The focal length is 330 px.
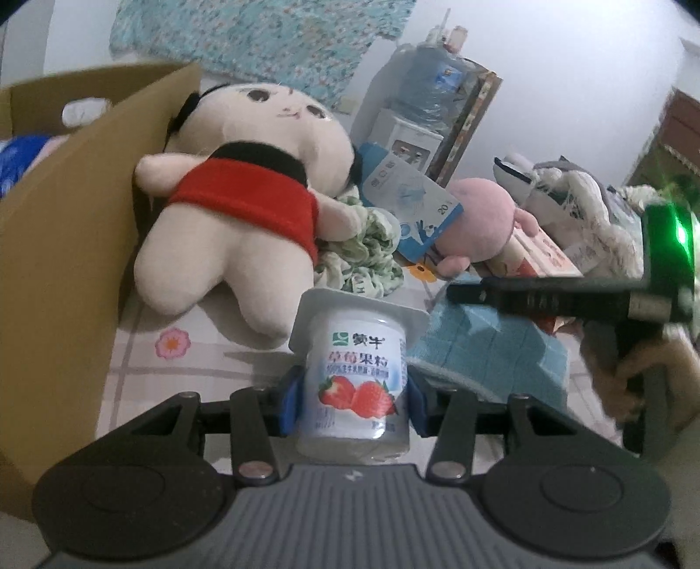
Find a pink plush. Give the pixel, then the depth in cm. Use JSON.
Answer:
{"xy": [476, 223], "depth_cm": 28.4}

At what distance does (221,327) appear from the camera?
17.6 cm

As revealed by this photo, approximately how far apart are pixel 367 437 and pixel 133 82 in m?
0.388

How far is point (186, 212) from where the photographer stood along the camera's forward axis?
5.97 inches

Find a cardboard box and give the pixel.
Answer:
(65, 244)

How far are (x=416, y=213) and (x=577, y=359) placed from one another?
0.818 feet

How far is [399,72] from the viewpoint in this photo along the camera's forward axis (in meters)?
1.336

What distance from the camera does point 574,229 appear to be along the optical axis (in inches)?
15.02

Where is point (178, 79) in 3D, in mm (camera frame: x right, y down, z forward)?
(-136, -168, 183)

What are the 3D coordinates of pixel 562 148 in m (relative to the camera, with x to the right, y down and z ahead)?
(1.370, -0.979, 1.659)

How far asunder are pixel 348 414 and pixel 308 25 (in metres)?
1.638

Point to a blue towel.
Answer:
[495, 350]

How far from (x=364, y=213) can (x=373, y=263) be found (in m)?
0.039

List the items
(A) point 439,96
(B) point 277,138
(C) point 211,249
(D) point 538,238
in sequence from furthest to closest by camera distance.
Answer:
(A) point 439,96, (D) point 538,238, (B) point 277,138, (C) point 211,249

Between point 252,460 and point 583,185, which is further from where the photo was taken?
point 583,185

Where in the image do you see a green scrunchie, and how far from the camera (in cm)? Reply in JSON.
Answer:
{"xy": [363, 250], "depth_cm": 20.4}

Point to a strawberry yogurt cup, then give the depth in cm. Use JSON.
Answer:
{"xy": [357, 376], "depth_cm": 12.0}

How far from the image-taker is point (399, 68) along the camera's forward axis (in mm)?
1325

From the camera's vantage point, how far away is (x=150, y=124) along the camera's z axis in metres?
0.154

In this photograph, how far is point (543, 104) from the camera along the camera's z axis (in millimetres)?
1442

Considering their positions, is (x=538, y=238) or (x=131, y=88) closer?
(x=131, y=88)

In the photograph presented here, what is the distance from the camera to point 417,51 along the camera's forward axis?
46.76 inches
